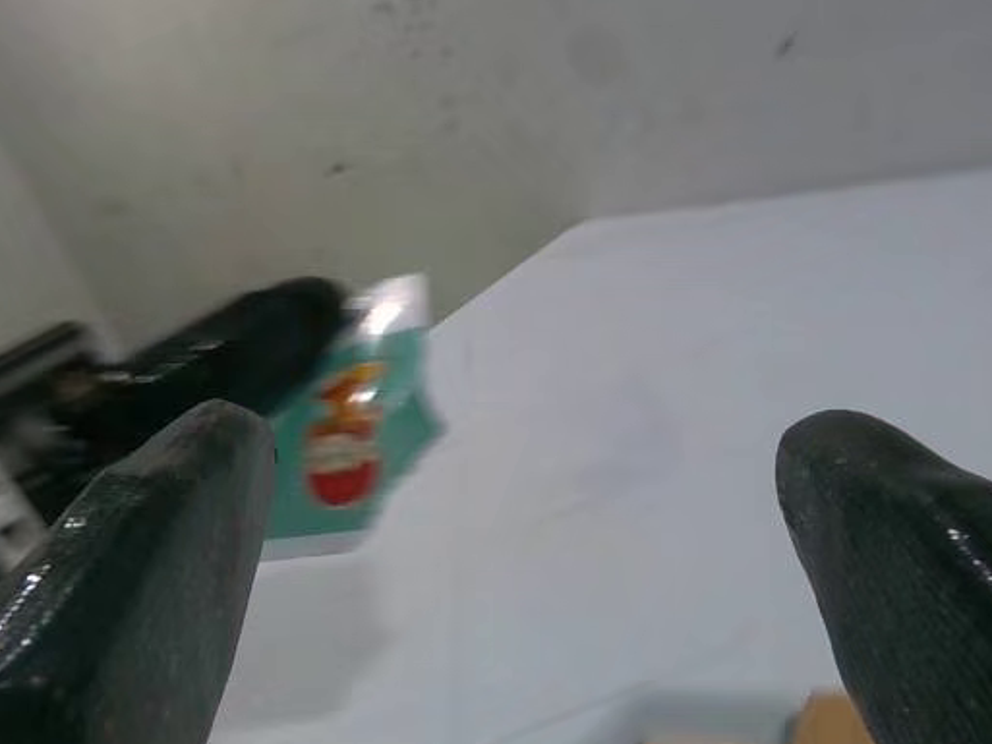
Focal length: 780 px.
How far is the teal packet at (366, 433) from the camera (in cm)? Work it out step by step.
Physical size ~ 3.7 cm
Endpoints: (301, 390), (410, 463)
Size in the image = sqrt((410 - 301)**2 + (463 - 390)**2) = 131 px
Depth = focal length * physical size / size in the image = 780 * 3.7 / 131 = 22.0 cm
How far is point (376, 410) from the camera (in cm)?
21.2
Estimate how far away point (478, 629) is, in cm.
31.2
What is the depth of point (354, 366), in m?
0.214
